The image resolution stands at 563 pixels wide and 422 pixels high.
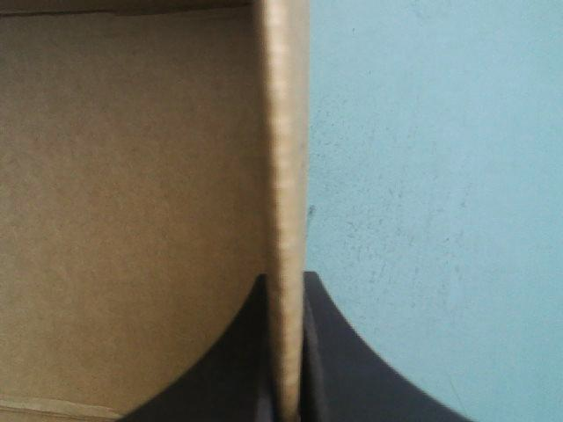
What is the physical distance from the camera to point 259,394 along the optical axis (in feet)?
0.218

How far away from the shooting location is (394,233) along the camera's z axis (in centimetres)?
41.8

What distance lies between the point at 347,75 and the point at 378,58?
4.2cm

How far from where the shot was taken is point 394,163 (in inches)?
17.36

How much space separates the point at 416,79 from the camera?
1.550 ft

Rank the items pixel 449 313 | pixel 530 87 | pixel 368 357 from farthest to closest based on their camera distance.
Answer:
1. pixel 530 87
2. pixel 449 313
3. pixel 368 357

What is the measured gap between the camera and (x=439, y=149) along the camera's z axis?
0.447m

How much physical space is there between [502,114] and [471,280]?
0.599 feet

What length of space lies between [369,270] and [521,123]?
0.229 meters

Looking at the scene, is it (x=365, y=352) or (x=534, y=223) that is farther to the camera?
(x=534, y=223)

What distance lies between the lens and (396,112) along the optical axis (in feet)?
1.506

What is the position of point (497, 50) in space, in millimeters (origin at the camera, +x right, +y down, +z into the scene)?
(241, -156, 488)

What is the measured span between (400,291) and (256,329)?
339mm

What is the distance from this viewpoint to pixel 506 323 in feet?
1.299

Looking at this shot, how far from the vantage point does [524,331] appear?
15.54 inches

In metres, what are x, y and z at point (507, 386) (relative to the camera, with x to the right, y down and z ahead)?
(0.196, 0.170, 0.380)

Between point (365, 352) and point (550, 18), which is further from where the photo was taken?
point (550, 18)

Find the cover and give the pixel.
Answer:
[285,176]
